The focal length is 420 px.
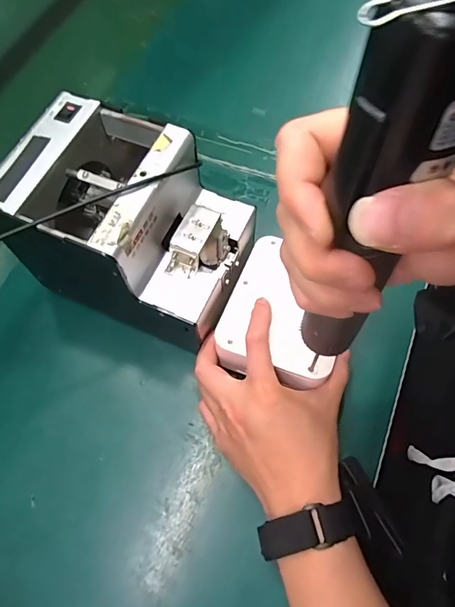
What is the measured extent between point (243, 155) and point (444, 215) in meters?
0.401

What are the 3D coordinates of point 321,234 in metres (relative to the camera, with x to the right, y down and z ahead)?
(0.036, -0.026, 0.162)

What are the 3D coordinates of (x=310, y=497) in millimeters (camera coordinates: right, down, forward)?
(56, 132, 287)

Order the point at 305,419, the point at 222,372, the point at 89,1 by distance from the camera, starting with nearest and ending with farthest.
the point at 305,419
the point at 222,372
the point at 89,1

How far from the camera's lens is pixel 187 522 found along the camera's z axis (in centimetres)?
34.2

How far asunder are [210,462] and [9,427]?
0.614 ft

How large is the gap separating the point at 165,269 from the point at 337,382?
169 millimetres

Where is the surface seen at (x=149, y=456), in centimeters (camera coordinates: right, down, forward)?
(-6.8, 13.3, 36.5)

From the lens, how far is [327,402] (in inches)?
12.97

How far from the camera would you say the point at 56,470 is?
363mm

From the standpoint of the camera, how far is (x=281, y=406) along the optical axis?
0.994ft

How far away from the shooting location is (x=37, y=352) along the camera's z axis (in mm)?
403

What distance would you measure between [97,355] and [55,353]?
4.1 centimetres

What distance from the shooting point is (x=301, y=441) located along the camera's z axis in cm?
29.8

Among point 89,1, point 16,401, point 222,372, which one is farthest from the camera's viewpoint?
point 89,1

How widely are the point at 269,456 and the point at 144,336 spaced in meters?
0.169

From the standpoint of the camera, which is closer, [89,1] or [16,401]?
[16,401]

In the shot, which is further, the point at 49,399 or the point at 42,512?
the point at 49,399

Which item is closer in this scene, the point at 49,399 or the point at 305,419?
the point at 305,419

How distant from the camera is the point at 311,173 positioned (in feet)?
0.532

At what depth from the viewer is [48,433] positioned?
378 mm

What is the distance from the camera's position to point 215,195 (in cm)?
37.8
